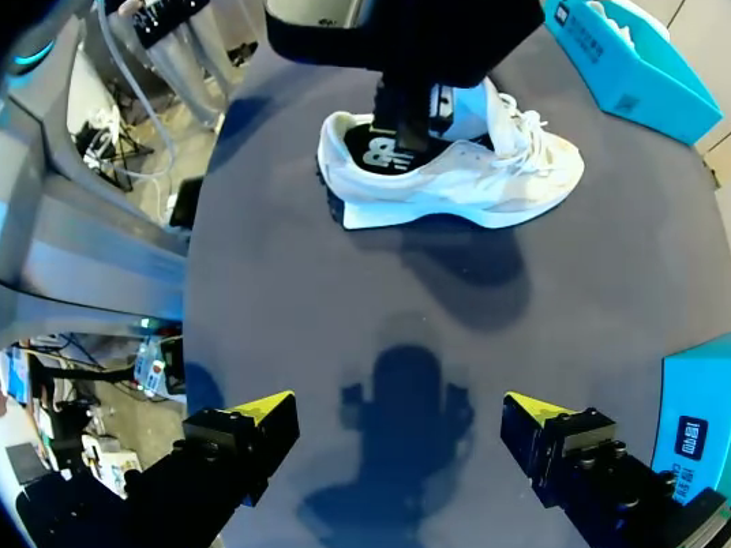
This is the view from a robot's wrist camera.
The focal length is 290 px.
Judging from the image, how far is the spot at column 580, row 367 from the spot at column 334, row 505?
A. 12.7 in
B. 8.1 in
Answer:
A
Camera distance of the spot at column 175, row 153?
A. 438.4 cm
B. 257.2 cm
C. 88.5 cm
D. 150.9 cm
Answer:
D
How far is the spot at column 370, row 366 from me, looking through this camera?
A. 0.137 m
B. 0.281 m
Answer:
B
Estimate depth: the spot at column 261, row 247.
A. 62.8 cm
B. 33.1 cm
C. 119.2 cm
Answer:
B
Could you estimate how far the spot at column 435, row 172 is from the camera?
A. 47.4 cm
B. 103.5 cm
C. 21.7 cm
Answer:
C
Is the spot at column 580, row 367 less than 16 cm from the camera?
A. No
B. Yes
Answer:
A
